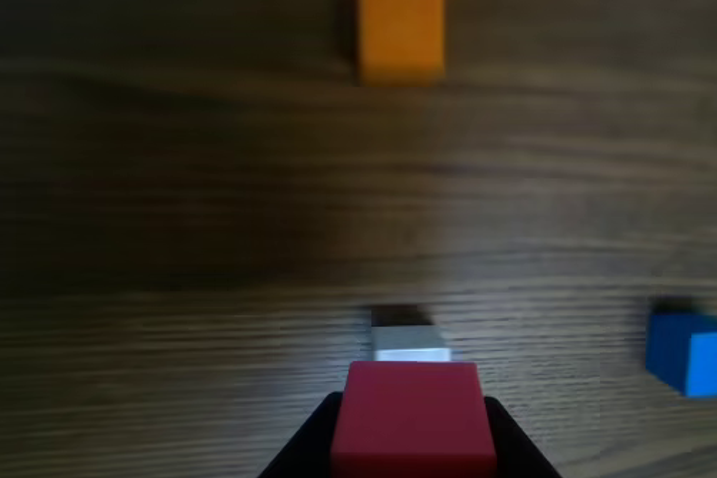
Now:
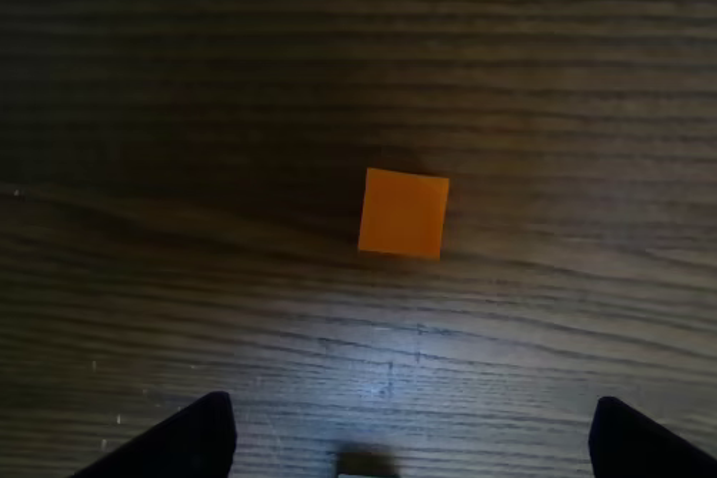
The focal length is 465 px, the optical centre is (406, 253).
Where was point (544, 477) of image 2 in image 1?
[574, 307]
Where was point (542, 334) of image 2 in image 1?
[552, 160]
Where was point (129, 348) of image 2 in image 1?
[143, 222]
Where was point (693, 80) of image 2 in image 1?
out of view
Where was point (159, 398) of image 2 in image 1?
[181, 271]
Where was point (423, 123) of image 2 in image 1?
out of view
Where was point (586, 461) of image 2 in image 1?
[611, 286]
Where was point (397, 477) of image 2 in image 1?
[431, 323]
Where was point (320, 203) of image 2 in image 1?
[315, 47]
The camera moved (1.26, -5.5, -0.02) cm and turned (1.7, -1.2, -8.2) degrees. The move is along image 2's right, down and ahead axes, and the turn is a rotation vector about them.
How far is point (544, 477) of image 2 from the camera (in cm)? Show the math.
Match in image 1: (574, 307)
Lens distortion: small
Corrected for the turn = (574, 307) rotated by (-1.7, 1.2, 8.2) degrees = (575, 346)
Shift in y = 346 - 477 = -131 px
Pixels from centre = 346 - 253 = 93 px
Depth = (focal length * move down - pixels from centre * move ahead) / shift = (465 * (-5.5) - 93 * (-0.02)) / (-131) = (-2557.5 - (-1.86)) / (-131) = -2555.64 / (-131) = 19.5 cm
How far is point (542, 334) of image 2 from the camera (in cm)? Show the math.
Match in image 1: (552, 160)
Lens distortion: small
Corrected for the turn = (552, 160) rotated by (-1.7, 1.2, 8.2) degrees = (573, 196)
Shift in y = 196 - 334 = -138 px
Pixels from centre = 196 - 253 = -57 px
Depth = (focal length * move down - pixels from centre * move ahead) / shift = (465 * (-5.5) - (-57) * (-0.02)) / (-138) = (-2557.5 - 1.14) / (-138) = -2558.64 / (-138) = 18.5 cm
